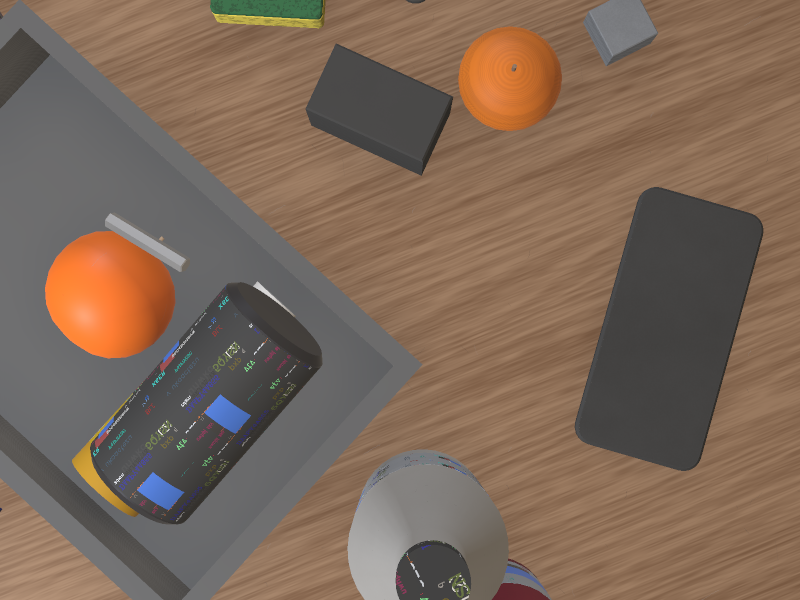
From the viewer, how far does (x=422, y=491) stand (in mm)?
707

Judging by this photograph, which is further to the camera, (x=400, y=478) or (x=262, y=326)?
(x=262, y=326)

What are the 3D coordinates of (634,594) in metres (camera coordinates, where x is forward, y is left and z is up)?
(0.909, -0.138, -0.174)

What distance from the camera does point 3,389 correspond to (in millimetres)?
912

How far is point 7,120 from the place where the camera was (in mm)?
920

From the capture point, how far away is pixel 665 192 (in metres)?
0.912

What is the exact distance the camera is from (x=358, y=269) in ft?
3.014

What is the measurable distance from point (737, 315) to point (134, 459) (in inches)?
14.25

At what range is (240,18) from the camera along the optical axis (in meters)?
0.909

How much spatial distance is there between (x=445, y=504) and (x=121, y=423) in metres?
0.201

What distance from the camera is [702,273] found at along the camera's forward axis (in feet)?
2.986

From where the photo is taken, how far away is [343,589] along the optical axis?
91.0 cm

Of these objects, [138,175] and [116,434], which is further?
[138,175]

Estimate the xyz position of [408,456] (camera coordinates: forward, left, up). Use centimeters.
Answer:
(85.3, -0.5, -8.7)

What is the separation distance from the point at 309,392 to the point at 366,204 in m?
0.117

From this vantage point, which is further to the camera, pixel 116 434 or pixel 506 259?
pixel 506 259

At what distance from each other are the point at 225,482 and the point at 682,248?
0.995ft
